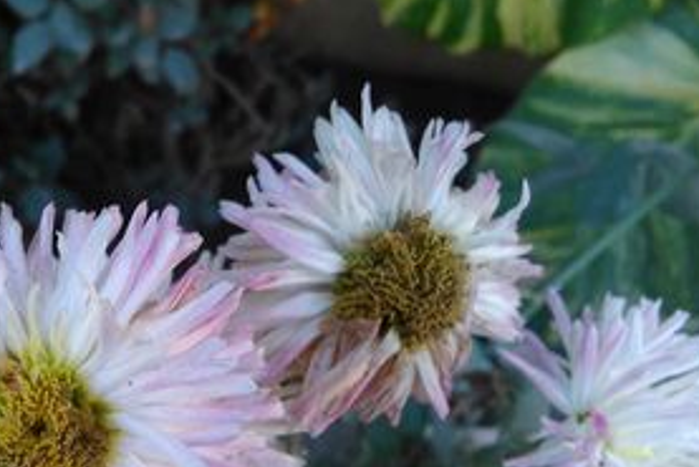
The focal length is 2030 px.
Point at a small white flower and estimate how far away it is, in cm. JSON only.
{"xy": [374, 266], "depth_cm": 32.4}
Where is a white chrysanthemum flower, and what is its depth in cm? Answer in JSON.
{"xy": [41, 420], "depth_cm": 30.6}
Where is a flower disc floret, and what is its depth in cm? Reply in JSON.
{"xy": [41, 435], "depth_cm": 30.5}
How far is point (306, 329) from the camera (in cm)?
31.8
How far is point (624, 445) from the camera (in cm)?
35.0
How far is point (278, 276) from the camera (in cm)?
31.2
